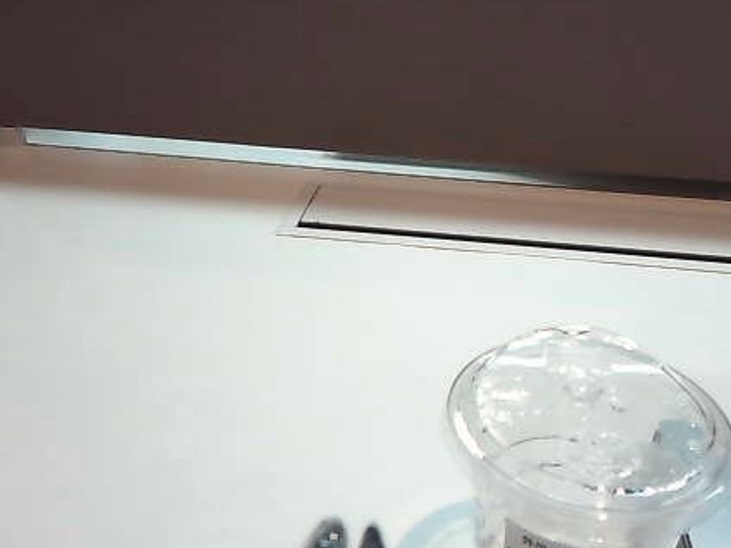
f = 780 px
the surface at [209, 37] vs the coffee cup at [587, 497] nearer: coffee cup at [587, 497]
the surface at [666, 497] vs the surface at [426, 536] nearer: surface at [666, 497]
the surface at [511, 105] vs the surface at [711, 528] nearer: surface at [711, 528]
